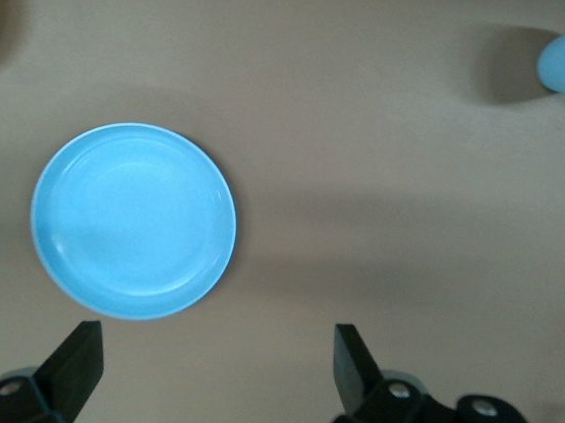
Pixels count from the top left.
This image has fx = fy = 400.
Looking down the gripper's axis, how far ahead of the tips is the light blue plate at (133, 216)?
A. 149.6 centimeters
B. 81.4 centimeters
C. 44.3 centimeters
D. 24.1 centimeters

D.

How far does the light blue plate sit to either side of the jaws?
A. 10.3 centimeters left
B. 10.3 centimeters right

A.

In the gripper frame, how far must I translate up or down so I'm aligned with the light blue plate? In centimetres, please.

0.5 centimeters up

